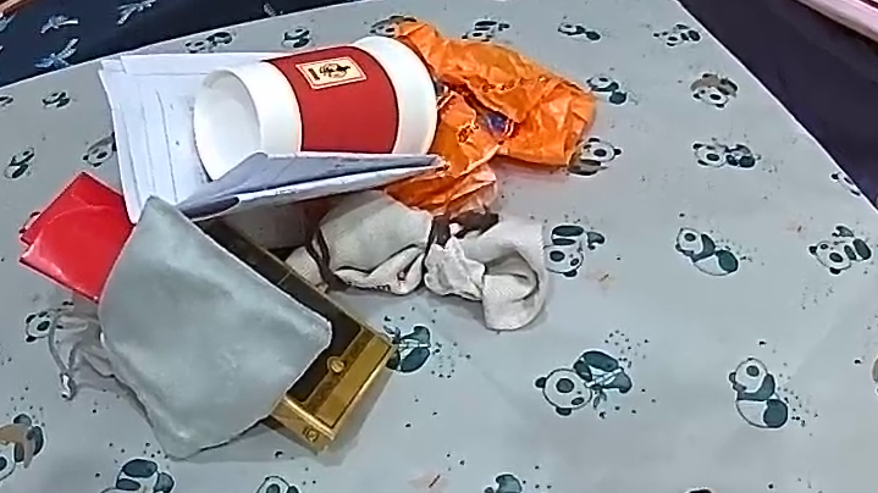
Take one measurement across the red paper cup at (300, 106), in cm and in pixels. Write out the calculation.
Physical span ~ 10.4 cm
Endpoints: (193, 119), (435, 90)
Span in the image = sqrt((435 - 193)**2 + (119 - 90)**2) = 244 px
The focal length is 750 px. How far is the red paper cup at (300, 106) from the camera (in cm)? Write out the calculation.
Depth = focal length * physical span / span in the image = 750 * 10.4 / 244 = 32.0 cm
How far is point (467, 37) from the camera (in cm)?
49.4
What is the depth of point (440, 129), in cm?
34.2
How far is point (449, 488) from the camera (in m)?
0.260
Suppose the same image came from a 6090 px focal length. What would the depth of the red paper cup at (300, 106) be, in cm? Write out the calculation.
Depth = focal length * physical span / span in the image = 6090 * 10.4 / 244 = 259.6 cm
